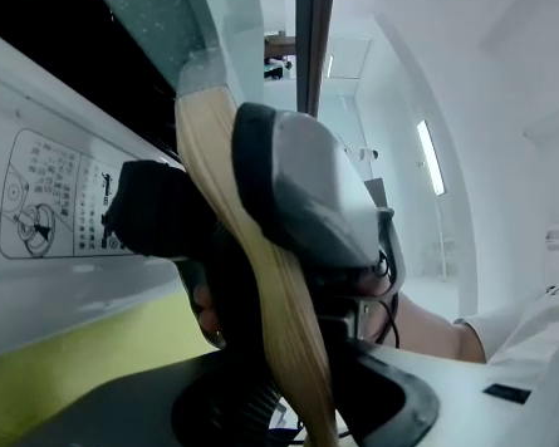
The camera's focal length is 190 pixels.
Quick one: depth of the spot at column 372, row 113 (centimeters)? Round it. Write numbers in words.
Three hundred twenty centimetres.

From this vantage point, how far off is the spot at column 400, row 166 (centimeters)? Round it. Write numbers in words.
Three hundred one centimetres.

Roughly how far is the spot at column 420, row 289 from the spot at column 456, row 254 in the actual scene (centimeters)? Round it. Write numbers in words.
One hundred thirty-two centimetres.

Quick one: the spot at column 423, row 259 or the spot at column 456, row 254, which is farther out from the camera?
The spot at column 423, row 259.

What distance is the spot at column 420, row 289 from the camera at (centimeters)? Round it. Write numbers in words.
Two hundred fourteen centimetres.

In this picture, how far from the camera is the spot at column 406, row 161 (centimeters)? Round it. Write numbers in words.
Two hundred ninety-six centimetres.

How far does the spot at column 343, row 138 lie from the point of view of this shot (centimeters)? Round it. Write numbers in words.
Three hundred twenty-eight centimetres.

